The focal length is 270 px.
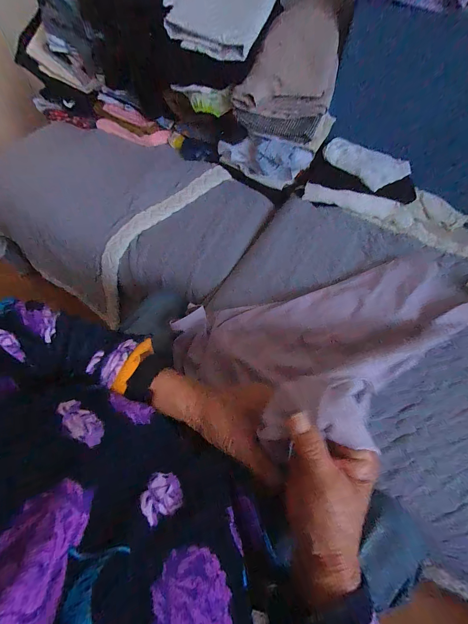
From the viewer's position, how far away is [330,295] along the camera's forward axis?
0.507 meters

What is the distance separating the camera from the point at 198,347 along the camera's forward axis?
45.8cm

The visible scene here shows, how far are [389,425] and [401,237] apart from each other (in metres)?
0.414

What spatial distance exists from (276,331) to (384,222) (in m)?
0.394

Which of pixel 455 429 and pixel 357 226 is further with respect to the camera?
pixel 357 226

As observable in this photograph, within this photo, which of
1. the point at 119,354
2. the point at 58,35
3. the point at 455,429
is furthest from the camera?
the point at 58,35

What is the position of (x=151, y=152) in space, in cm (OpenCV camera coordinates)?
(-26.5, -51.0, 86.5)

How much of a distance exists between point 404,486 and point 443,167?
68.3 centimetres

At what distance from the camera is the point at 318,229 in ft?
2.109

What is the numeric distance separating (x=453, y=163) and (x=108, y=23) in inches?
41.05

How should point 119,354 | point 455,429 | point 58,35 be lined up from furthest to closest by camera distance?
point 58,35 → point 455,429 → point 119,354

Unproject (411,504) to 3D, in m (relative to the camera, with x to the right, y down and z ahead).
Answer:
(0.243, 0.264, 0.371)

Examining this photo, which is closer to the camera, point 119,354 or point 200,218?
point 119,354

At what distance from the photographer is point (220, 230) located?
0.640 meters

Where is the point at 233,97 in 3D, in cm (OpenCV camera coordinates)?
(-0.1, -47.3, 59.8)

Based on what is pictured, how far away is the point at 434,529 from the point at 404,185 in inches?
25.81

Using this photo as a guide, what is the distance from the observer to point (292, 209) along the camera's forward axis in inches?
26.46

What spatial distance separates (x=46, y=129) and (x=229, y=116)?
863mm

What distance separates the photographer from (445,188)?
646mm

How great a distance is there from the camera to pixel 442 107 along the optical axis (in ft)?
1.904

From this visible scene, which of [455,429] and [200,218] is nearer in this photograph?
[455,429]

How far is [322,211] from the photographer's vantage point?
2.162 feet

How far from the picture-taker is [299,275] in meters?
0.556
